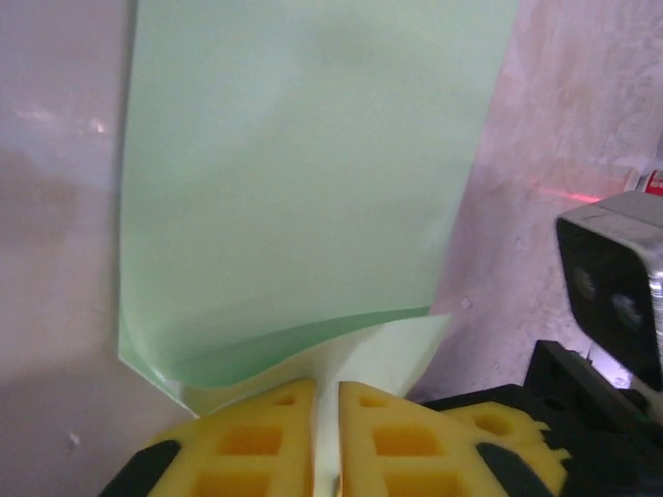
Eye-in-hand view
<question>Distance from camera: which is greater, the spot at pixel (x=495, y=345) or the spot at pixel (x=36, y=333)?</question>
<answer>spot at pixel (x=495, y=345)</answer>
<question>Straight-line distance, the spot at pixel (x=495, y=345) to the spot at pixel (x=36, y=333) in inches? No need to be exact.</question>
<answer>8</answer>
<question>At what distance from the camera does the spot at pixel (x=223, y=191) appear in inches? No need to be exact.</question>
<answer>3</answer>
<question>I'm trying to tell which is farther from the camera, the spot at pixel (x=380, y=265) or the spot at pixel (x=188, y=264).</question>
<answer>spot at pixel (x=380, y=265)</answer>
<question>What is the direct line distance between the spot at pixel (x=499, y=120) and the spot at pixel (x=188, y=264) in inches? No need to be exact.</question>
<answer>5</answer>
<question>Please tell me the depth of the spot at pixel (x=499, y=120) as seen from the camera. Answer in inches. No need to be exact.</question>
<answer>5</answer>
